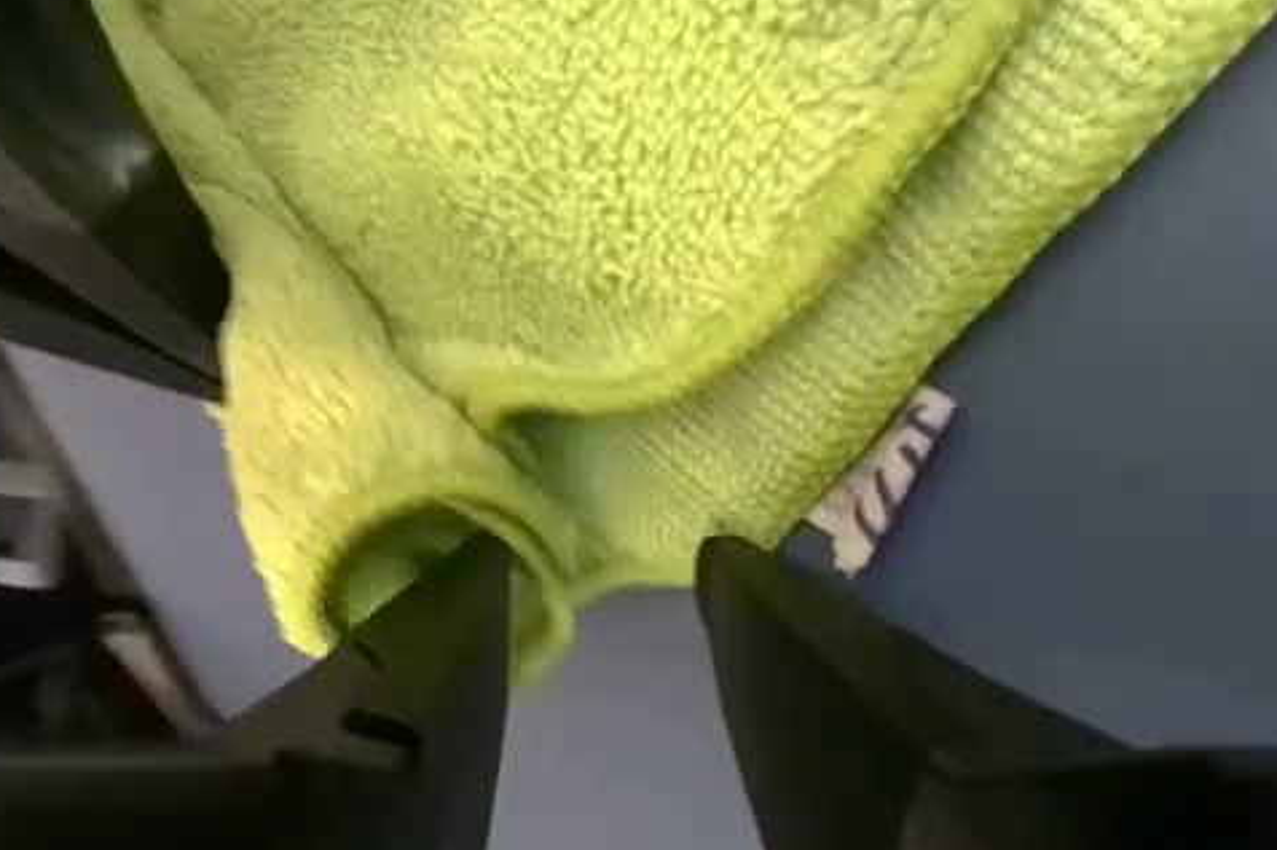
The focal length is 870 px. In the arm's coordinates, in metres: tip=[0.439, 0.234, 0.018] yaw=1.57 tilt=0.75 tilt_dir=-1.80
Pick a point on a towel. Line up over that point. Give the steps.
Towel: pixel (578, 312)
Going straight down, the gripper lands at: (691, 528)
Gap right in the image ≈ -0.019 m
Gap up in the image ≈ 0.030 m
Image right, in the arm's axes = (cos(yaw), sin(yaw)) = (cos(1.57), sin(1.57)) = (0.001, 1.000)
Image up, in the arm's axes = (-sin(yaw), cos(yaw)) = (-1.000, 0.001)
Move = gap right × image right + gap up × image up = -0.019 × (0.001, 1.000) + 0.030 × (-1.000, 0.001) = (-0.030, -0.019) m
New position = tip + move = (0.439, 0.234) + (-0.030, -0.019) = (0.409, 0.215) m
Distance to move = √((-0.030)² + (-0.019)²) = 0.036 m
Lined up before the move (within 0.02 m)? 0.036 ≥ 0.02, so no
